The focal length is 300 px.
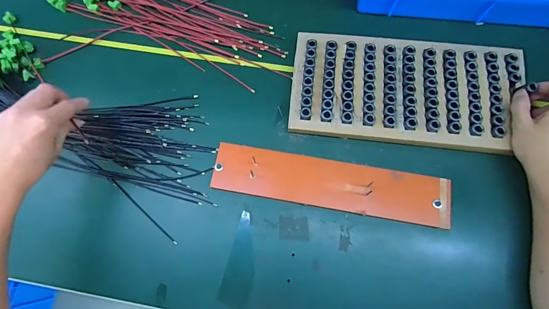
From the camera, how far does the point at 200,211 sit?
44.1 cm

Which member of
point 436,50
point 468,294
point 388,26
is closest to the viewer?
point 468,294

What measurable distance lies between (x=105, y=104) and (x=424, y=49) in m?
0.511

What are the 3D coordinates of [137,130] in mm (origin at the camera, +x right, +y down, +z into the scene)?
(-213, -37, 471)

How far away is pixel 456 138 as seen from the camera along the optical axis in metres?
0.436

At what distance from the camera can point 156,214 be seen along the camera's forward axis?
43.9 centimetres

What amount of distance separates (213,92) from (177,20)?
157 millimetres

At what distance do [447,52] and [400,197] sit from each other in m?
0.236

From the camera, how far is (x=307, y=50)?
482 mm

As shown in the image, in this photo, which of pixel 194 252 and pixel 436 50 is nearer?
pixel 194 252

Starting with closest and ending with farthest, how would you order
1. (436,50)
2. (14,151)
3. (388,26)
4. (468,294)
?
(14,151) < (468,294) < (436,50) < (388,26)

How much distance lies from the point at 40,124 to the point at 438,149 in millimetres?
516

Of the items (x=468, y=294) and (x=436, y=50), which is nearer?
(x=468, y=294)

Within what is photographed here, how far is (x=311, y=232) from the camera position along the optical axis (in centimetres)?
43.2

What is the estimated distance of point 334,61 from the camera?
0.475m

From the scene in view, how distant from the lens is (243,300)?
404 millimetres

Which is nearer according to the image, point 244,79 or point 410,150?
point 410,150

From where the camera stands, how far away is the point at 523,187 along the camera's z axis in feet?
1.358

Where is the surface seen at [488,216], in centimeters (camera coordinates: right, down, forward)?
(29.3, 8.4, 41.3)

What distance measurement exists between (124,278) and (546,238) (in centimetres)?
55.9

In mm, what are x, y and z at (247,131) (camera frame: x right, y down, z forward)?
(-43, -36, 477)

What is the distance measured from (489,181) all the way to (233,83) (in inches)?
15.93

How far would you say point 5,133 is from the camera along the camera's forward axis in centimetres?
33.8
